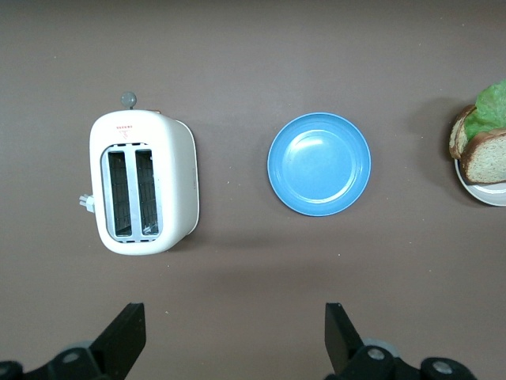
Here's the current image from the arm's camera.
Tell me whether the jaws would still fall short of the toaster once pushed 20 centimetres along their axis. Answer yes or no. Yes.
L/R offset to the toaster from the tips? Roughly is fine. My estimate is 17 centimetres to the left.
